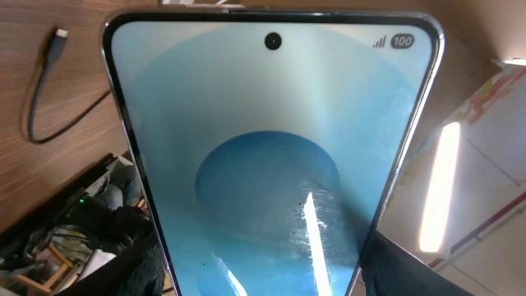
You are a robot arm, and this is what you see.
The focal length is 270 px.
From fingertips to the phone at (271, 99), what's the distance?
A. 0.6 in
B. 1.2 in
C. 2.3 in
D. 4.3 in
C
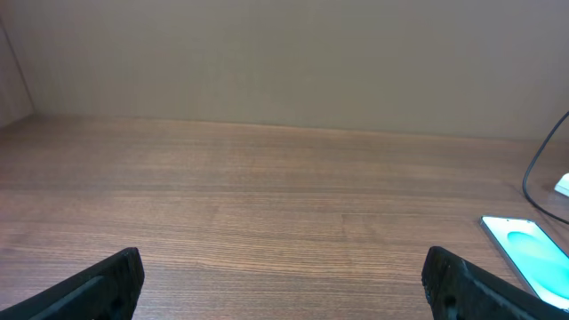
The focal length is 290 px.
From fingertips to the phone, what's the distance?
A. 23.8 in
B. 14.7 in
B
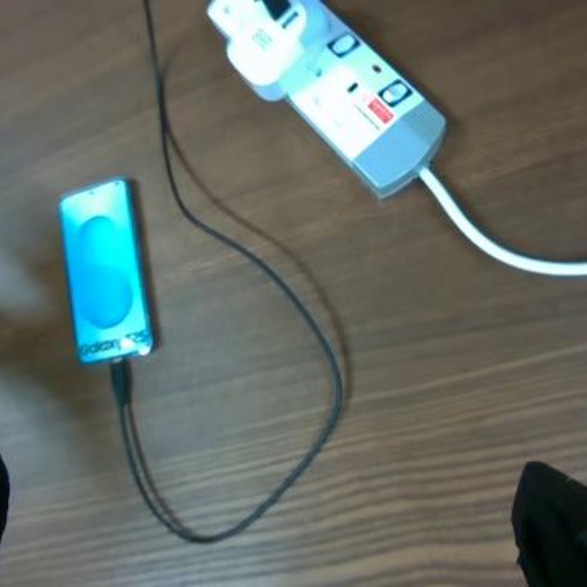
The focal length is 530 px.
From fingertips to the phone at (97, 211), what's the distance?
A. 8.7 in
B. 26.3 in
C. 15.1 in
C
